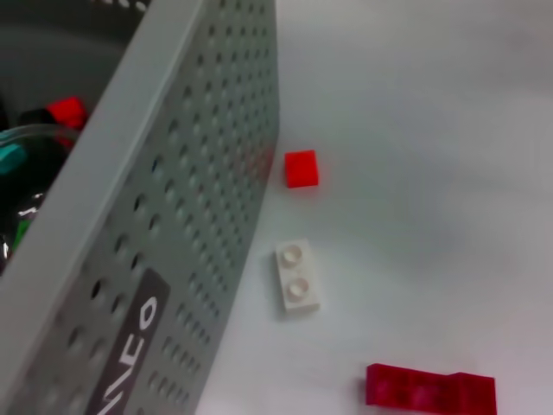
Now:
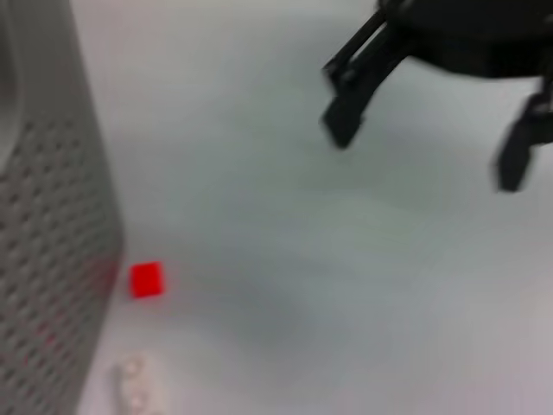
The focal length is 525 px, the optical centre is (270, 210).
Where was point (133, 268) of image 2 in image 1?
[287, 156]
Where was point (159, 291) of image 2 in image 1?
[313, 182]
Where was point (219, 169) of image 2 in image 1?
[376, 56]
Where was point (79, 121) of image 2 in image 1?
out of view
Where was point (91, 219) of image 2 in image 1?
[262, 89]
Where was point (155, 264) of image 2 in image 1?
[311, 153]
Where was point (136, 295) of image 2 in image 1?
[289, 185]
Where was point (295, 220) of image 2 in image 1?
[465, 113]
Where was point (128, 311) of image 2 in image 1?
[282, 200]
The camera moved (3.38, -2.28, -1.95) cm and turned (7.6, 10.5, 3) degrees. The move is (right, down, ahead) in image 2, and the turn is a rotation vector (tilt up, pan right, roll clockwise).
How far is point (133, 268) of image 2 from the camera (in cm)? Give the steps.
In image 1: (287, 156)
Lens distortion: small
Without the rotation = (287, 156) rotated by (-7.6, -10.5, -3) degrees = (189, 228)
Disparity in x = 189 − 133 = 56 px
Pixels from centre = 189 − 270 = -81 px
Depth = (focal length × move right − pixels from centre × move ahead) / disparity = (525 × 3.38 − (-81) × (-1.95)) / 56 = (1774.5 − 157.95) / 56 = 1616.55 / 56 = 28.9 cm
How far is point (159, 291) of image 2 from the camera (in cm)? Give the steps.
In image 1: (313, 182)
Lens distortion: small
Without the rotation = (313, 182) rotated by (-7.6, -10.5, -3) degrees = (217, 252)
Disparity in x = 217 − 159 = 58 px
Pixels from centre = 217 − 270 = -53 px
Depth = (focal length × move right − pixels from centre × move ahead) / disparity = (525 × 3.38 − (-53) × (-1.95)) / 58 = (1774.5 − 103.35) / 58 = 1671.15 / 58 = 28.8 cm
